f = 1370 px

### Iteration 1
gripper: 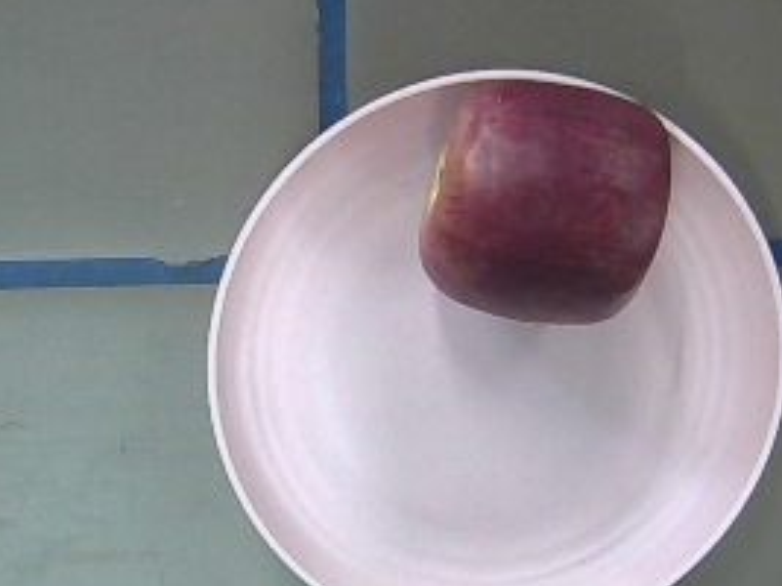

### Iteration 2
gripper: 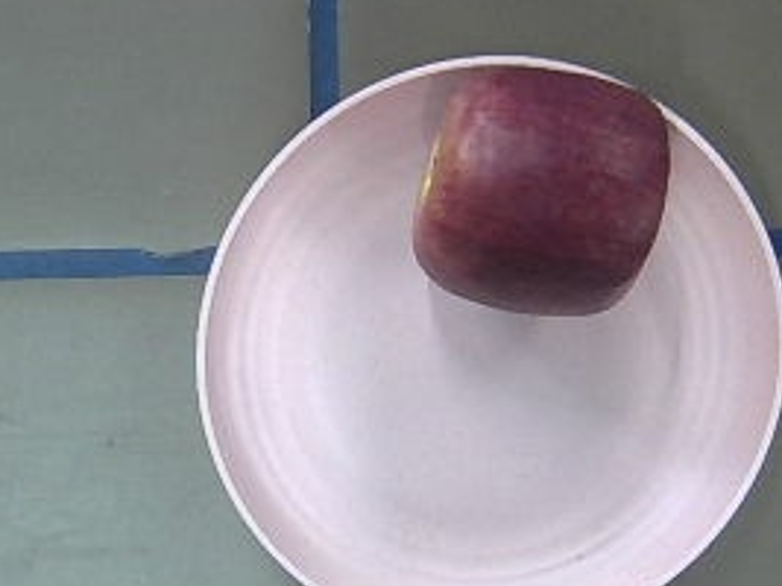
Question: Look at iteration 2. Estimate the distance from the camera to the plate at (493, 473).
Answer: About 48.9 cm.

